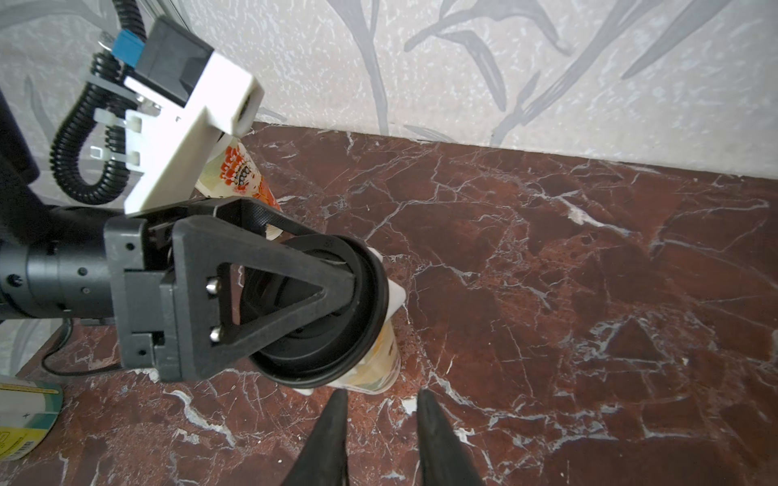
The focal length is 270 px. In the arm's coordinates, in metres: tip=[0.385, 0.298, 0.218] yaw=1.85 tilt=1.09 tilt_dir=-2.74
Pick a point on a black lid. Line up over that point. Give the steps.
Black lid: pixel (315, 361)
Spot straight below the gripper: (429, 434)
Error right in the image ≈ -0.042 m
Error up in the image ≈ 0.021 m
Image right, in the arm's axes = (cos(yaw), sin(yaw)) = (cos(1.85), sin(1.85)) = (-0.276, 0.961)
Image up, in the arm's axes = (-sin(yaw), cos(yaw)) = (-0.961, -0.276)
Move = error right × image right + error up × image up = -0.042 × (-0.276, 0.961) + 0.021 × (-0.961, -0.276) = (-0.009, -0.046) m
New position = tip + move = (0.385, 0.298) + (-0.009, -0.046) = (0.376, 0.252) m
Length of the move = √((-0.009)² + (-0.046)²) = 0.047 m
Lined up already (within 0.02 m)? 0.047 ≥ 0.02, so no
